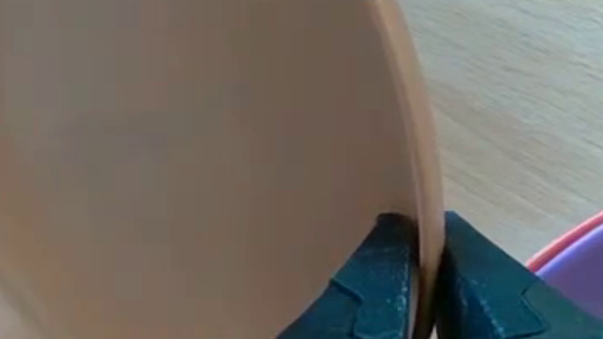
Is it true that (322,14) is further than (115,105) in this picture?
No

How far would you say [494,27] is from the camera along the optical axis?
162mm

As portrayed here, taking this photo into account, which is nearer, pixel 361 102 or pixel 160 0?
pixel 361 102

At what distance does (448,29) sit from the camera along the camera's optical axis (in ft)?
0.546

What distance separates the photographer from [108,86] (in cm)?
15.4

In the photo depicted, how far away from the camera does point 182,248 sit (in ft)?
0.504

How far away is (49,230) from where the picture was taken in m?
0.173

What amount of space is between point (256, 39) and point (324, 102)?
2.3 centimetres

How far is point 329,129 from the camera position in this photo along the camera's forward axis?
113 millimetres

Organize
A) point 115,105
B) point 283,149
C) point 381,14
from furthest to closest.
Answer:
point 115,105
point 283,149
point 381,14

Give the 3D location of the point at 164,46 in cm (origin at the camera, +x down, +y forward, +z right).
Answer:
(-3.1, 14.1, -3.4)

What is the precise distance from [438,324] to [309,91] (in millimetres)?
54

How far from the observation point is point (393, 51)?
0.267ft

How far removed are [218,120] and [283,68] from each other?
0.027 metres

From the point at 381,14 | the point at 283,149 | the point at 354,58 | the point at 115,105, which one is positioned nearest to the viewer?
the point at 381,14

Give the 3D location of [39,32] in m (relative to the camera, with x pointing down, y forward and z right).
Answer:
(-0.038, 0.160, -0.072)

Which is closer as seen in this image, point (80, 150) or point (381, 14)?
point (381, 14)

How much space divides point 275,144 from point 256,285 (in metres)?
0.039

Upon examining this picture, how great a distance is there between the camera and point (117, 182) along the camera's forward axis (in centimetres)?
16.1

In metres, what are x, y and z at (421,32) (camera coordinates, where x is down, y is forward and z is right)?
(-0.043, 0.169, 0.039)

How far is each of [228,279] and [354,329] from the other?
0.089 m

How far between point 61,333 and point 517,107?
154 millimetres

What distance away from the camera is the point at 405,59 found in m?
0.082
